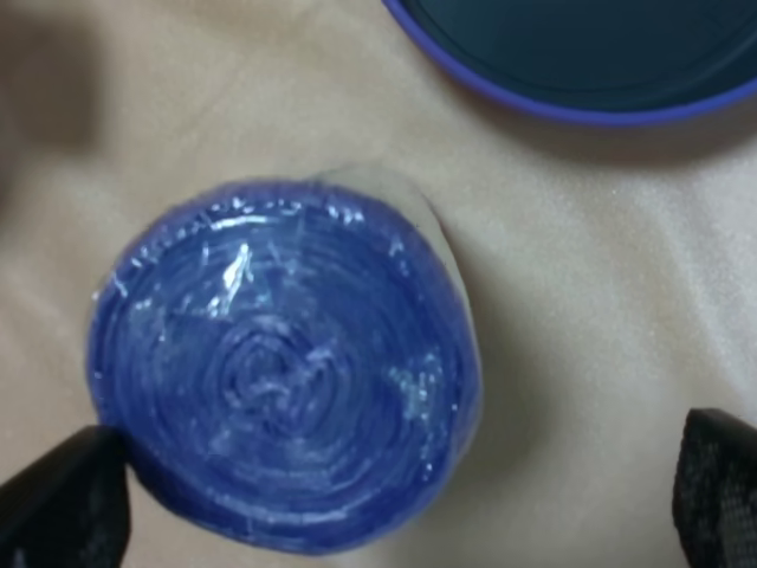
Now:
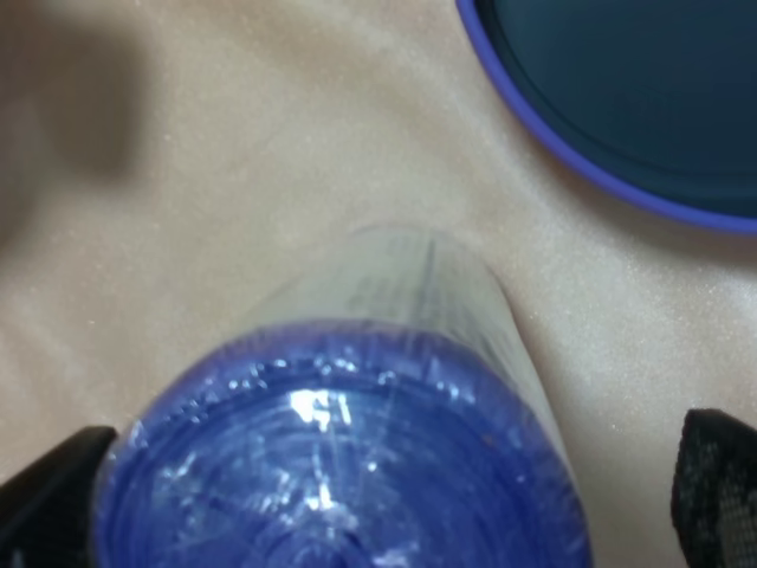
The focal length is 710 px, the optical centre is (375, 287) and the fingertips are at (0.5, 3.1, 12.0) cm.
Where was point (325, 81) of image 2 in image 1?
[258, 44]
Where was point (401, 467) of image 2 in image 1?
[315, 280]
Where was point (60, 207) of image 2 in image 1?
[36, 182]
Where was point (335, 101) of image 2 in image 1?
[268, 61]
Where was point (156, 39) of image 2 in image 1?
[107, 26]
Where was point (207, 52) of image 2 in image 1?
[152, 31]
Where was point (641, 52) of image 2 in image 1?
out of view
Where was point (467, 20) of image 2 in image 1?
out of view
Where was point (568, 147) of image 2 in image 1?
[465, 69]
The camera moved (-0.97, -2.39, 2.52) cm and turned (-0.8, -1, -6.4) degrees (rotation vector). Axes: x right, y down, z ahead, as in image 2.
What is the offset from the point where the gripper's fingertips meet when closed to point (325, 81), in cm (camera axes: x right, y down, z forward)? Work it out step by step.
In image 1: (258, 44)
Lens distortion: small
With the camera's turn undone = (258, 44) rotated by (0.8, 1, 6.4) degrees = (299, 23)
Parallax in y = 23 − 81 = -58 px
Pixels from centre = 23 − 287 = -264 px
Depth = (focal length × move down − pixels from centre × move ahead) ÷ parallax = (710 × (-2.39) − (-264) × 2.52) ÷ (-58) = (-1696.9 − (-665.28)) ÷ (-58) = -1031.62 ÷ (-58) = 17.8 cm
Right of the camera = (x − centre x) × depth ÷ focal length = (325 − 375) × 17.8 ÷ 710 = -1.3 cm
Down from the camera = (y − centre y) × depth ÷ focal length = (81 − 287) × 17.8 ÷ 710 = -5.2 cm
Offset = (right, down, depth) − fingertips = (-1.3, -5.2, 17.8) − (0.5, 3.1, 12.0) = (-1.8, -8.3, 5.8) cm
Between the fingers? no
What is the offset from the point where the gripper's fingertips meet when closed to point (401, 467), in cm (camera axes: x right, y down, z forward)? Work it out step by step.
In image 1: (315, 280)
Lens distortion: small
With the camera's turn undone = (315, 280) rotated by (0.8, 1, 6.4) degrees = (329, 264)
Parallax in y = 264 − 467 = -203 px
Pixels from centre = 264 − 287 = -23 px
Depth = (focal length × move down − pixels from centre × move ahead) ÷ parallax = (710 × (-2.39) − (-23) × 2.52) ÷ (-203) = (-1696.9 − (-57.96)) ÷ (-203) = -1638.94 ÷ (-203) = 8.1 cm
Right of the camera = (x − centre x) × depth ÷ focal length = (401 − 375) × 8.1 ÷ 710 = 0.3 cm
Down from the camera = (y − centre y) × depth ÷ focal length = (467 − 287) × 8.1 ÷ 710 = 2.1 cm
Offset = (right, down, depth) − fingertips = (0.3, 2.1, 8.1) − (0.5, 3.1, 12.0) = (-0.2, -1.0, -3.9) cm
Between the fingers? no
